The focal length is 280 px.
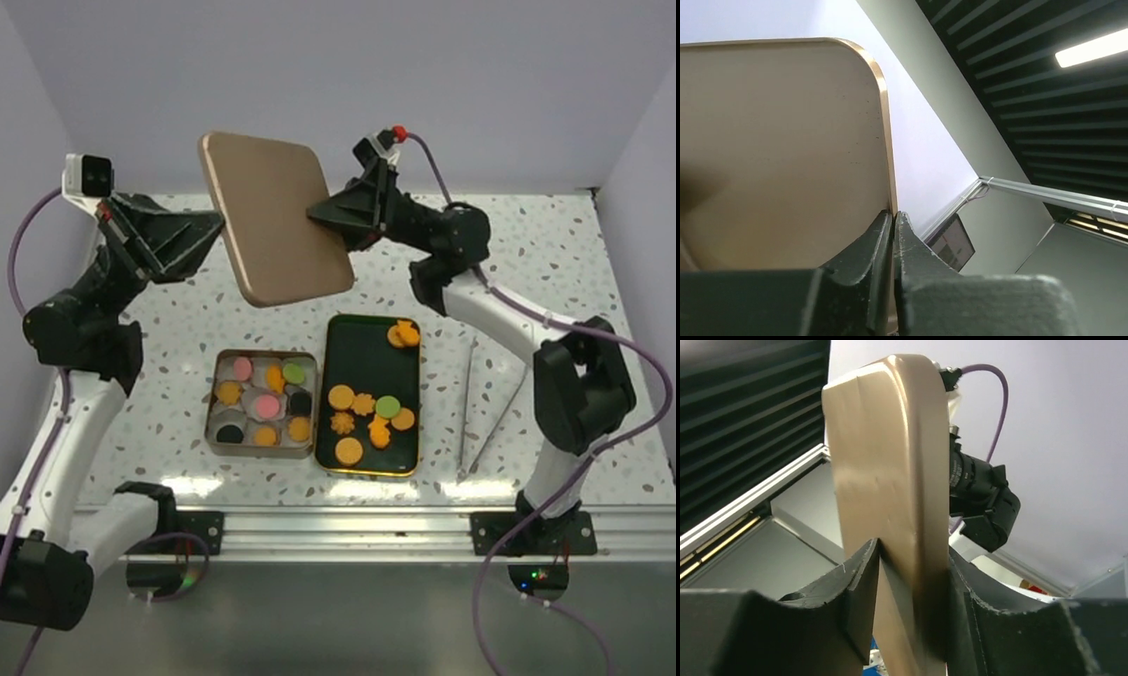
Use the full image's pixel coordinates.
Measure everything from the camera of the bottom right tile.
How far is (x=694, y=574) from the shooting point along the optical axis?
1.926m

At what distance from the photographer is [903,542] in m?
0.116

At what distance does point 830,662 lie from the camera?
0.065 meters

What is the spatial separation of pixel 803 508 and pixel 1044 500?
2023 mm

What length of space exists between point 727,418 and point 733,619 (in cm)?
193.2

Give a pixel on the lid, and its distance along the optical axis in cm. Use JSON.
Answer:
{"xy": [882, 466], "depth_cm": 12.1}

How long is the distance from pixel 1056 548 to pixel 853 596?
2.653ft

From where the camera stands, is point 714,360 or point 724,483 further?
point 724,483

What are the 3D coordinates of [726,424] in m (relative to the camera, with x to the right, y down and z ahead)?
(-1.056, -0.508, 1.571)

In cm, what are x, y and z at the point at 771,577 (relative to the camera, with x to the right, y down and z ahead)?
(-101.3, 47.4, 200.4)

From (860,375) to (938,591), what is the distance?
0.101 metres

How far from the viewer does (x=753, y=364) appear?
1.429m

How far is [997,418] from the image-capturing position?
24.23 inches

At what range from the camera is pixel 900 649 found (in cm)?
14.3

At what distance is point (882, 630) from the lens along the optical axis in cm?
17.0

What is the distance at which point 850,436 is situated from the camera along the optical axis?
15.4 centimetres

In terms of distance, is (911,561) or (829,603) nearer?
(829,603)
